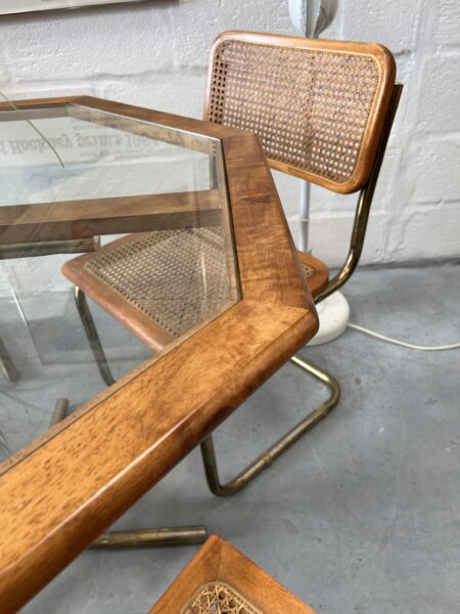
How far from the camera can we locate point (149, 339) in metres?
0.41

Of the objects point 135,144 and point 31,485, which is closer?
point 31,485

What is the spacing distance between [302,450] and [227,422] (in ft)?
0.65

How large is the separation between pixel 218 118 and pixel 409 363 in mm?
831

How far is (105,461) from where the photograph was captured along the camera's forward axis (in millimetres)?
284

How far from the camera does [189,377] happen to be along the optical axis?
0.34 m

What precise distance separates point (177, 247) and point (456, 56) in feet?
3.85

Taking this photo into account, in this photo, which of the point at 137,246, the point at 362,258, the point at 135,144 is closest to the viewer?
the point at 137,246

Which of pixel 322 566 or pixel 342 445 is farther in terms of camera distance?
pixel 342 445

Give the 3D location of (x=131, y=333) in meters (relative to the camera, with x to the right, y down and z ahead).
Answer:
(-0.09, 0.02, 0.46)

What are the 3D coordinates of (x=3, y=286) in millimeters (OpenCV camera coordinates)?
(-264, -24, 559)

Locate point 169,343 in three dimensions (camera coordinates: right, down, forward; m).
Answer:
(-0.05, 0.03, 0.39)

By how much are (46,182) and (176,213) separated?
268 mm

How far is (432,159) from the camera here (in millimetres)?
1489

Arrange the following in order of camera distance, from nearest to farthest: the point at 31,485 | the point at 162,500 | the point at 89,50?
the point at 31,485 < the point at 162,500 < the point at 89,50

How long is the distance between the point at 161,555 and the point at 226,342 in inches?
30.2

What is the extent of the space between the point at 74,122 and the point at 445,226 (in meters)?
1.28

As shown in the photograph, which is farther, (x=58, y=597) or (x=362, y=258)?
(x=362, y=258)

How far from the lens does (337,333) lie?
4.71 ft

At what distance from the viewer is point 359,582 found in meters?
0.90

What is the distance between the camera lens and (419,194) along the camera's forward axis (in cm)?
156

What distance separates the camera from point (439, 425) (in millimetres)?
1166

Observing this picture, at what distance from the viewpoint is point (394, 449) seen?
44.1 inches
